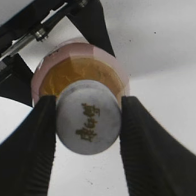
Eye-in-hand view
Which ways, and how much each, should the gripper shift so its fingertips land on the cap at [88, 116], in millimetres? -> 1mm left / 9mm up / 11mm back
